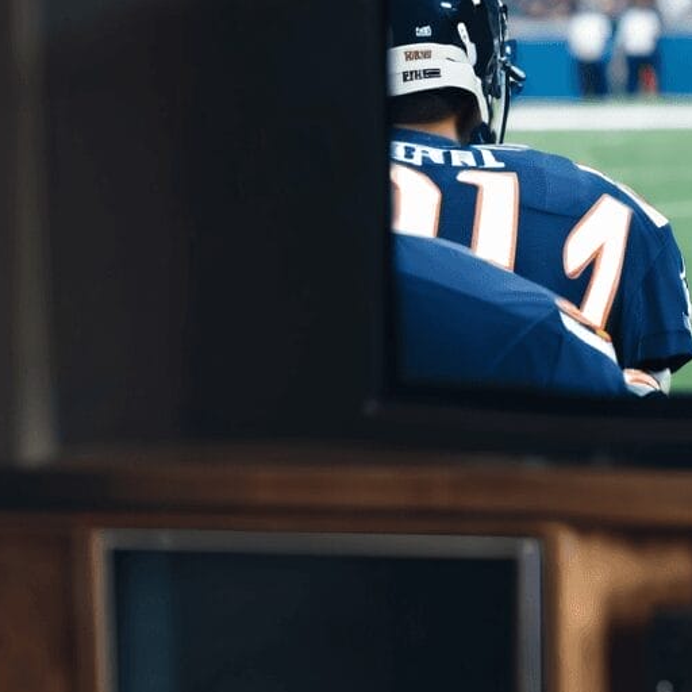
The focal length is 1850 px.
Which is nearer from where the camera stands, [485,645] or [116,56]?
[485,645]

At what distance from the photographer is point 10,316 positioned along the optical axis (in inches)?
116

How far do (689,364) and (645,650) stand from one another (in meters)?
0.40

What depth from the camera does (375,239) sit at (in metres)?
3.03

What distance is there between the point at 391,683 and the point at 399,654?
0.04m

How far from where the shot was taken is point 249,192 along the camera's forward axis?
310cm

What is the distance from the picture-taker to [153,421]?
3.16 meters

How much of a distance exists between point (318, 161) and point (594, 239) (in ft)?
2.24

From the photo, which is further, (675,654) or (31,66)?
(31,66)

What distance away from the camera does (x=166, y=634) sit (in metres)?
2.71

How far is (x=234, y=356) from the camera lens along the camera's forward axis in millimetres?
3128

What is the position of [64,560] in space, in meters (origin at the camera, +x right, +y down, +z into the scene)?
(-0.41, 0.31, 2.68)

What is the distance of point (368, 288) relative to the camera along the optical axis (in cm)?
307

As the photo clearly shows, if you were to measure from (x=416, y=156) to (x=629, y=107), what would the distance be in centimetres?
31

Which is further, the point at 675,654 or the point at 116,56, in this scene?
the point at 116,56

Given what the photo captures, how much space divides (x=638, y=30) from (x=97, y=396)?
1162mm

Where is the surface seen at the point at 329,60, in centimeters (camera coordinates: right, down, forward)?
(-3, -47, 306)

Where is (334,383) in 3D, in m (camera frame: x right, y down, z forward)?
(-0.02, 0.06, 3.09)

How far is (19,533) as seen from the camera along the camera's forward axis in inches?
106

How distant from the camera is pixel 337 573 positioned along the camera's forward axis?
2.69 meters

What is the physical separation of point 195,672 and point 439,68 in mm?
945
